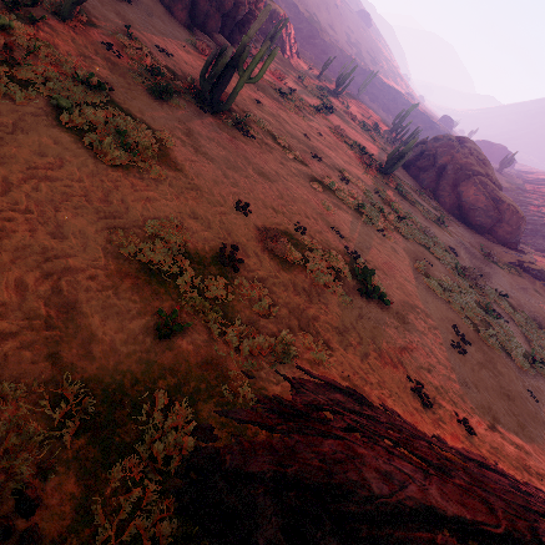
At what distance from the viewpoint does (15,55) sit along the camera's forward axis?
297 inches

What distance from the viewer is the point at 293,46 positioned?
4182cm

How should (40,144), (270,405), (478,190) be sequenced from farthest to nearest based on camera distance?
1. (478,190)
2. (40,144)
3. (270,405)

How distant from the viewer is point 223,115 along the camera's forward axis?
1433cm

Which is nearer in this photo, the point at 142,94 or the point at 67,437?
the point at 67,437

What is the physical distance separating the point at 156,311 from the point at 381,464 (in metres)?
3.47

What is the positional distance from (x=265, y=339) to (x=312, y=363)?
1017mm

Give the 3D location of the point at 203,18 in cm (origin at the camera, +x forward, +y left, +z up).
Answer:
(2080, 391, 1451)

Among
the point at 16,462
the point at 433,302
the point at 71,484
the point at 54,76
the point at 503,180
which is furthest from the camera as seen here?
the point at 503,180

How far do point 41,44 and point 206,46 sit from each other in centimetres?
1206

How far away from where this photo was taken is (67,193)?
6280mm

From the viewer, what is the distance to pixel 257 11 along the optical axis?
23863 millimetres

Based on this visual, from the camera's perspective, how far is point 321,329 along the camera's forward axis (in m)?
8.56

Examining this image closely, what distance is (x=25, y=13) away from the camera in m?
9.42

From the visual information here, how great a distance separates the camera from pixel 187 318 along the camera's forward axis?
20.6ft

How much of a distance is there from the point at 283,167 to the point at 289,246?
215 inches

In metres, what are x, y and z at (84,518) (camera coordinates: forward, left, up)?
(3.78, 1.72, -2.18)

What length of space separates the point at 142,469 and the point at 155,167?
20.2ft

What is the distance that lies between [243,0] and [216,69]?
13.0 m

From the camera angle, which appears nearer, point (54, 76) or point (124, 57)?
point (54, 76)

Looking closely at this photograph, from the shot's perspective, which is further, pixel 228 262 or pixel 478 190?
pixel 478 190

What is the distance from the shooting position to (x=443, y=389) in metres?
10.4

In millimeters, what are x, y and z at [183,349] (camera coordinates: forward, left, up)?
(5813, 1294, -1072)
